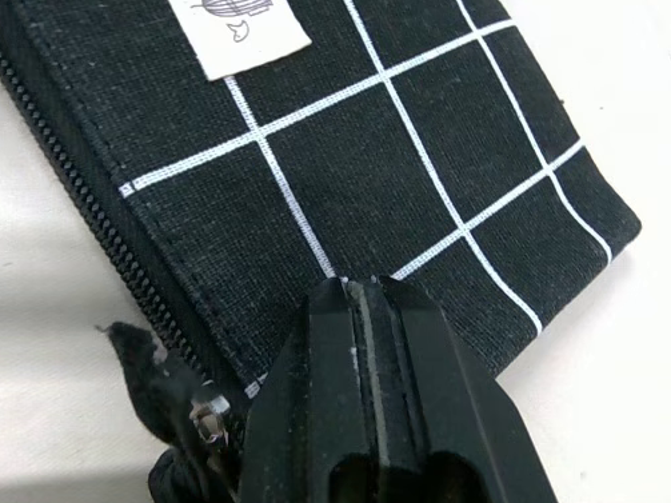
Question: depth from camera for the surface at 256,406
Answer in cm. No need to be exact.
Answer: 6

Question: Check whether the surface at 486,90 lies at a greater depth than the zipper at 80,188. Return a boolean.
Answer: true

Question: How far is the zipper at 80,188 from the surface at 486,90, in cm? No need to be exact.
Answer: 11

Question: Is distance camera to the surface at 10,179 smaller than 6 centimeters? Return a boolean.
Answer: false

